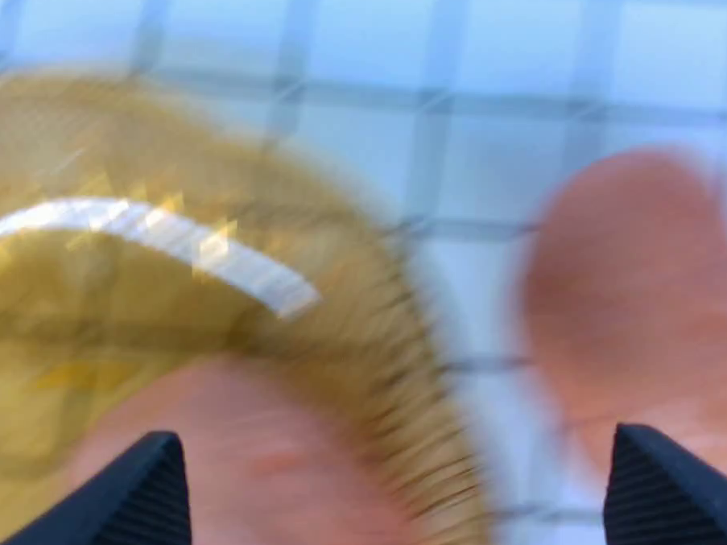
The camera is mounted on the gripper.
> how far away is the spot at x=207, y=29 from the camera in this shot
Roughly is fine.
roughly 0.24 metres
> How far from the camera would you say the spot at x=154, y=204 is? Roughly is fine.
roughly 0.20 metres
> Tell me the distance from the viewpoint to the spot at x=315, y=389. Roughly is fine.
roughly 0.21 metres
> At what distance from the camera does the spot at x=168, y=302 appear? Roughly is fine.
roughly 0.21 metres
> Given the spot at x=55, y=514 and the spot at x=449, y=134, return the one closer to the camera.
the spot at x=55, y=514
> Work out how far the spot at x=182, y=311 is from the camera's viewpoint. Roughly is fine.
roughly 0.21 metres
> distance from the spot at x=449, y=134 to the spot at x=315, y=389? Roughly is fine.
roughly 0.09 metres
